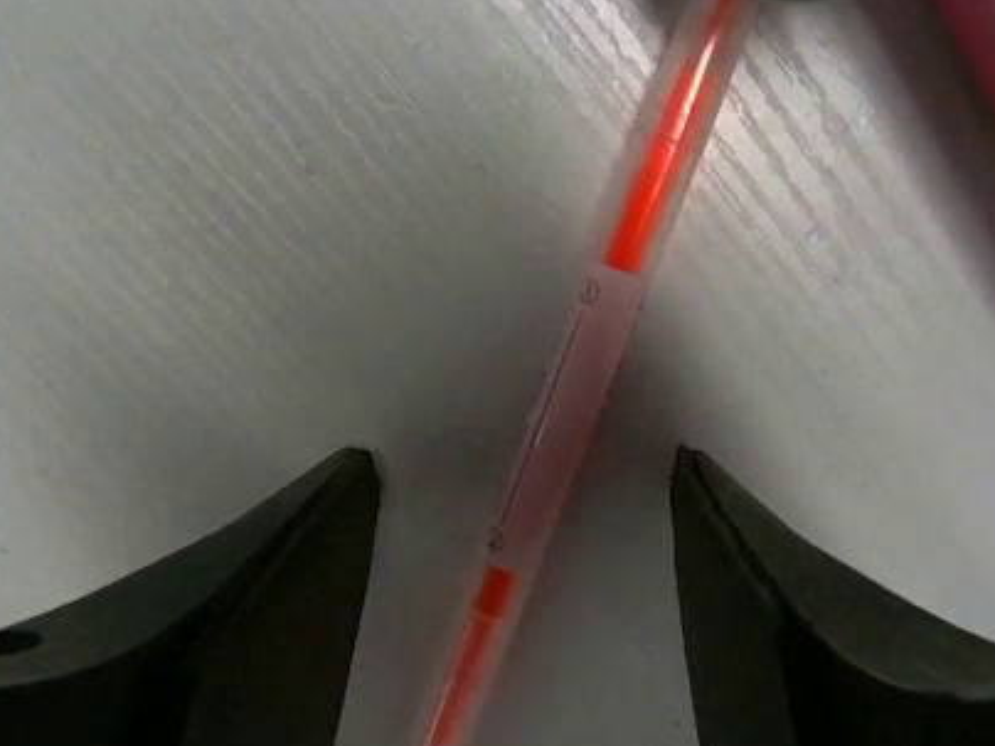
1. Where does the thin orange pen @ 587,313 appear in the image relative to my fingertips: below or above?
above
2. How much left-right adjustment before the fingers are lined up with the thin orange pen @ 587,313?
1.0 cm to the right
